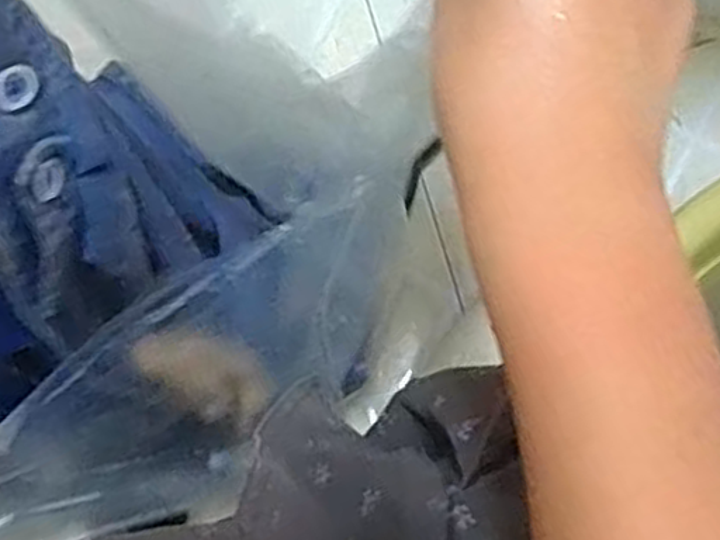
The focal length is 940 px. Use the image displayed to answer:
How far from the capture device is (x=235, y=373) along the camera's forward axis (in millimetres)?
504

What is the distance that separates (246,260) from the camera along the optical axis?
1.313 feet

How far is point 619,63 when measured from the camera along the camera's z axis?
0.244 m

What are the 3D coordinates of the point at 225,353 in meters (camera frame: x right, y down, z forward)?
(-0.071, 0.045, 0.503)

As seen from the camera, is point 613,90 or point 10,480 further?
point 10,480

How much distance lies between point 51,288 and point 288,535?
15.3 centimetres

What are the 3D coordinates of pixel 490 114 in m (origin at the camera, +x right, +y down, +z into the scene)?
(0.034, -0.040, 0.244)

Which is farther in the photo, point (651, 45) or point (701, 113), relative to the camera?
point (701, 113)

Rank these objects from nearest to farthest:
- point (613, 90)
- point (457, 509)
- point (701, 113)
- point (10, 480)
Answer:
point (613, 90) < point (457, 509) < point (10, 480) < point (701, 113)

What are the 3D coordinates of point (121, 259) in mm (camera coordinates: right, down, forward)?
(-103, -4, 412)

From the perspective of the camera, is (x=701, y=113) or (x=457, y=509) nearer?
(x=457, y=509)

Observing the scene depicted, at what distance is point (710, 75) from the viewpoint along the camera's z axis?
77.5 centimetres

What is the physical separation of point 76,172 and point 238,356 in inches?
6.44

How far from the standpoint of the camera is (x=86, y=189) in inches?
15.06

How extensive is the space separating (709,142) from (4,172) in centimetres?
58.9

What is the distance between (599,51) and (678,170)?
553mm

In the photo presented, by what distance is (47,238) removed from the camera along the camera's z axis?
360 mm

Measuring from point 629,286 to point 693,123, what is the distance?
1.935 feet

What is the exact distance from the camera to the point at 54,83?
349mm

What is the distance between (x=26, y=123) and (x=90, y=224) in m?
0.066

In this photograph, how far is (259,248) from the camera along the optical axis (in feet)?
1.311

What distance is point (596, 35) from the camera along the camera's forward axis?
0.242m

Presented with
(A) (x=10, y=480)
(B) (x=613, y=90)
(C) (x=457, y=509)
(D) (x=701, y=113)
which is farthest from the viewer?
(D) (x=701, y=113)
